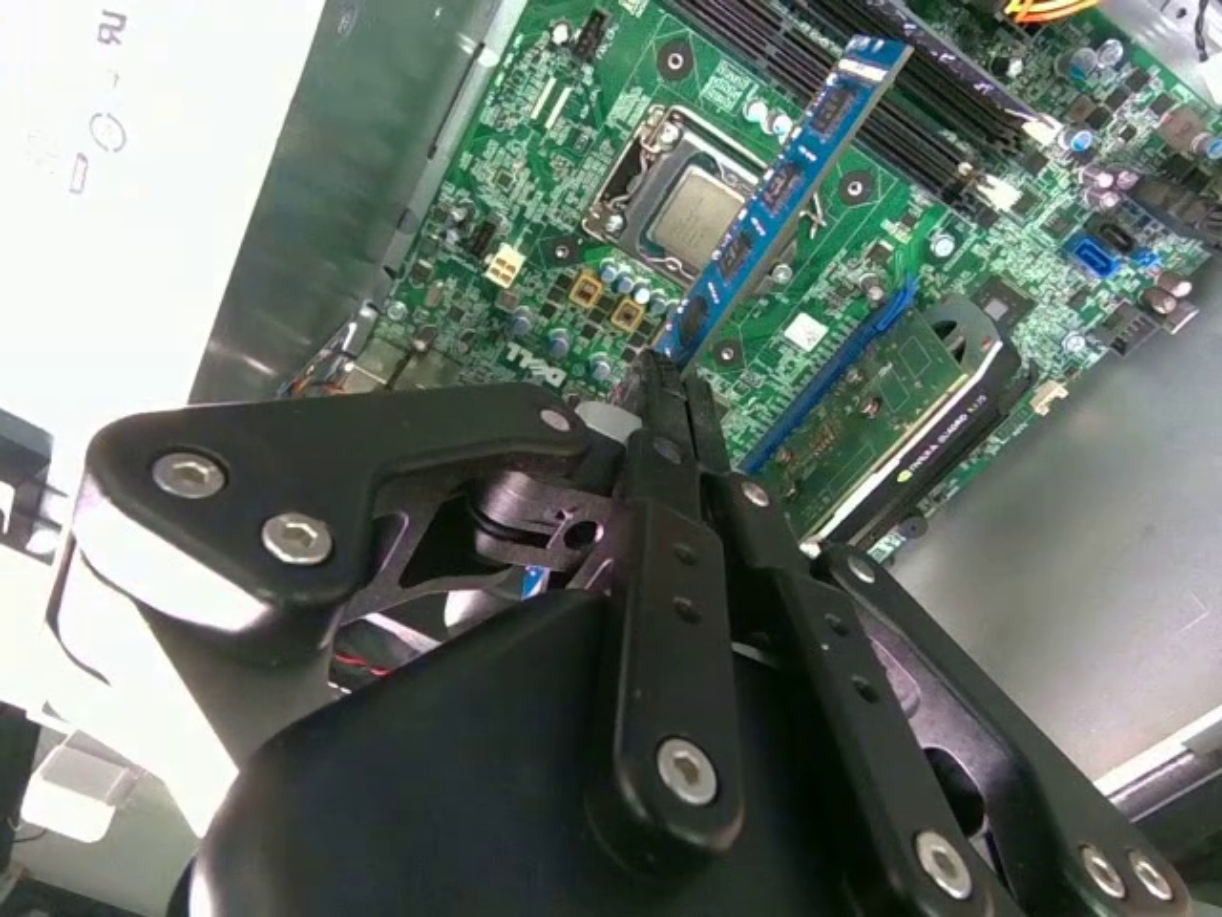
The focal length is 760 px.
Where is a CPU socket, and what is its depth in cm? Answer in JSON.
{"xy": [673, 195], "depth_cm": 26.4}
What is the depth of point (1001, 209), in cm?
24.3
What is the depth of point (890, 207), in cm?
26.4
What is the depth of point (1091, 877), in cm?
8.0
